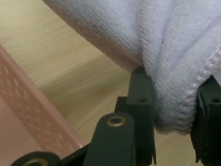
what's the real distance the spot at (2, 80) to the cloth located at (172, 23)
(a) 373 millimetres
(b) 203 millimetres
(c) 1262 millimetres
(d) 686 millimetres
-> b
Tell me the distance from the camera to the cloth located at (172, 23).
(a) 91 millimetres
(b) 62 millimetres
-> a
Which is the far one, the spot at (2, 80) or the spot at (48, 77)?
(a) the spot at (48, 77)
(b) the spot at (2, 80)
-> a
